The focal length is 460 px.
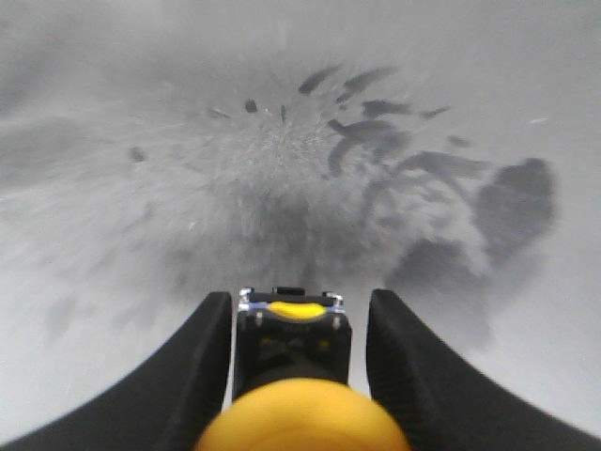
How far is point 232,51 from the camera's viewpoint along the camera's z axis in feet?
0.793

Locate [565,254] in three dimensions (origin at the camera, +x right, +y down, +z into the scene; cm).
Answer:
(12.4, 2.0, 21.9)

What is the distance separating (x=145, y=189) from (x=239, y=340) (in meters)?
0.145

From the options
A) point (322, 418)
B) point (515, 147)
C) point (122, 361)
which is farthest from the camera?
point (515, 147)

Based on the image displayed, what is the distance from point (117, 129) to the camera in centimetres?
23.3

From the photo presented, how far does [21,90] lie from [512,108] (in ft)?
0.813

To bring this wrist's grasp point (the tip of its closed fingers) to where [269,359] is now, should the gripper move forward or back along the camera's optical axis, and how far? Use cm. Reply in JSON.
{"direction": "back", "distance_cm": 2.2}

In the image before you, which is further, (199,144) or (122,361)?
(199,144)

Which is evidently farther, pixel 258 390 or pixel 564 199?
pixel 564 199

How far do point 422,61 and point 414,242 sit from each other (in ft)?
0.310

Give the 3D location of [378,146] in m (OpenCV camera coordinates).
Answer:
(0.039, -0.032, 0.231)

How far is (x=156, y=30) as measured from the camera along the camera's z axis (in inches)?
9.61

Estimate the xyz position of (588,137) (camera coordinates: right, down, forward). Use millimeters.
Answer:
(142, -36, 231)

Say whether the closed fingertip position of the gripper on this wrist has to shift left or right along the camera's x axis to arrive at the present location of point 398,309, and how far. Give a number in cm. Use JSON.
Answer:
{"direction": "right", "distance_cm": 2.2}

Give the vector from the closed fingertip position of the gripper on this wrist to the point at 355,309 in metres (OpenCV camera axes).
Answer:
(0.025, 0.015, 0.093)

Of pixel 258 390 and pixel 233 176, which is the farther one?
pixel 233 176

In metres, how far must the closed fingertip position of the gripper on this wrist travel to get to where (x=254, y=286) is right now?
0.098

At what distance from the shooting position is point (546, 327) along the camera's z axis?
21.2 cm

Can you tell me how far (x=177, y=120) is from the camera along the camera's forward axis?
0.234 m

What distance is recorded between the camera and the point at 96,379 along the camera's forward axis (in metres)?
0.208

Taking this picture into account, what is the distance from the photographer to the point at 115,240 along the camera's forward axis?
0.221m

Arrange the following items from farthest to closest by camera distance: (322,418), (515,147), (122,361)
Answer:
(515,147), (122,361), (322,418)

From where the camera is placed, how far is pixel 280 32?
0.800 feet

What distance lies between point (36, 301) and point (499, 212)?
22.0 cm

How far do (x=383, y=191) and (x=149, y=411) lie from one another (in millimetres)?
174

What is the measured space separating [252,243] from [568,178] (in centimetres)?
15.6

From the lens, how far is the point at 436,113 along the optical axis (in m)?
0.234
